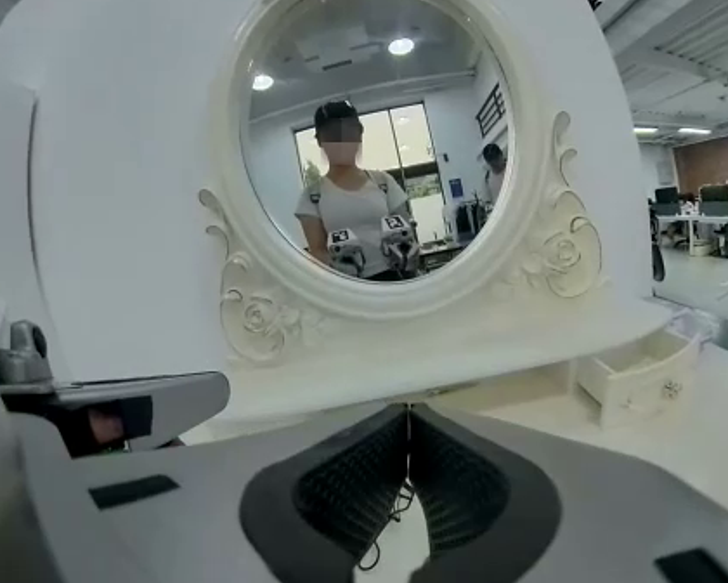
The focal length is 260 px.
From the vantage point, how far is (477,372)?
11.40 inches

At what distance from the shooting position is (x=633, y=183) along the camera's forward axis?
319 millimetres

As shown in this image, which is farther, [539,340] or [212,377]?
[539,340]

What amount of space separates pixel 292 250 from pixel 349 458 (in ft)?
1.22

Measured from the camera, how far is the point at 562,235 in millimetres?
328

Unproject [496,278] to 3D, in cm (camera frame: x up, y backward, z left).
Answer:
(1.9, -37.0, -20.4)

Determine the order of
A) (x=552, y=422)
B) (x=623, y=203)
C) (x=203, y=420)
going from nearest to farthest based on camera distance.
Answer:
(x=203, y=420) < (x=552, y=422) < (x=623, y=203)

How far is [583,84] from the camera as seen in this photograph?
28.8cm

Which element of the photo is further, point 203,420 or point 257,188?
point 257,188

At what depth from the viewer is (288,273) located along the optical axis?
0.41 meters

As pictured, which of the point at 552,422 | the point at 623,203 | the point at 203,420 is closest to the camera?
the point at 203,420

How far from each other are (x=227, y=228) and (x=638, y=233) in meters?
0.77

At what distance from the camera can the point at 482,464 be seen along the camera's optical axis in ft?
0.20

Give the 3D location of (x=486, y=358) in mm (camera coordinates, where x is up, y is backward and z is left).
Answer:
(-88, -308, -154)

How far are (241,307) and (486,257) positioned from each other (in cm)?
40.6

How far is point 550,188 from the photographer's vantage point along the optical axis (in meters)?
0.32

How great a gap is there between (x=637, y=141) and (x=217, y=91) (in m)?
0.81

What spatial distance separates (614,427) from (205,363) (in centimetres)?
69.5

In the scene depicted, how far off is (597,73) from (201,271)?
85.1 centimetres

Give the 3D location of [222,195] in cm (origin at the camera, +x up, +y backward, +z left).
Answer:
(15.1, -39.6, 23.3)

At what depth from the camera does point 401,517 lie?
223 mm

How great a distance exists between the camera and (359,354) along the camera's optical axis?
1.404 feet
